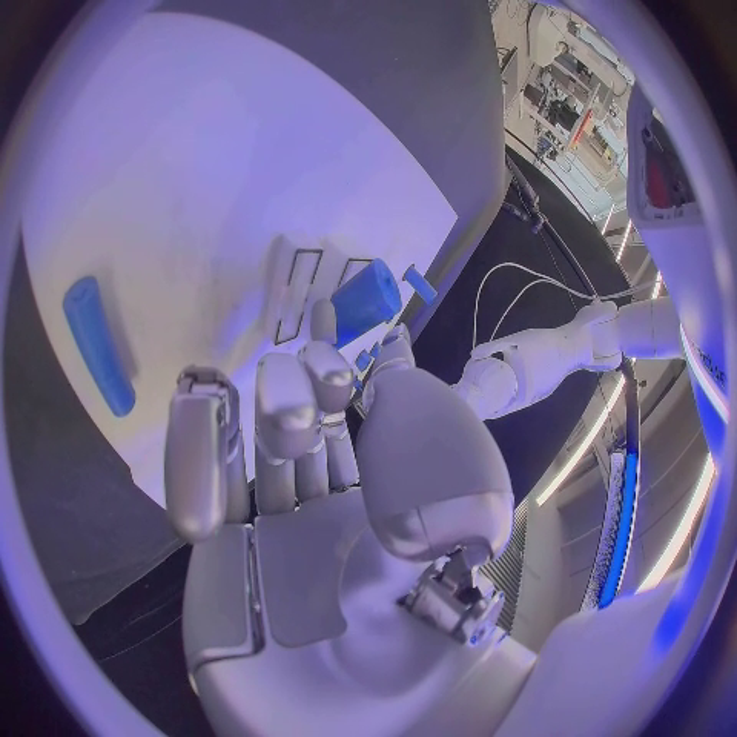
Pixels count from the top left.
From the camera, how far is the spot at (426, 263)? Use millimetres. 281
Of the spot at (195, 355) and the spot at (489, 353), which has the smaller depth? spot at (195, 355)
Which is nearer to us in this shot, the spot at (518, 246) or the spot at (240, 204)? spot at (240, 204)
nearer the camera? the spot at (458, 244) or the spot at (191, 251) spot at (191, 251)
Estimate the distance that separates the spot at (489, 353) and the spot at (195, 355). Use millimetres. 383
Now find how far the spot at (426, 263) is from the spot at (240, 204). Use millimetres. 267
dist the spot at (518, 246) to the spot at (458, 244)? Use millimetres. 372
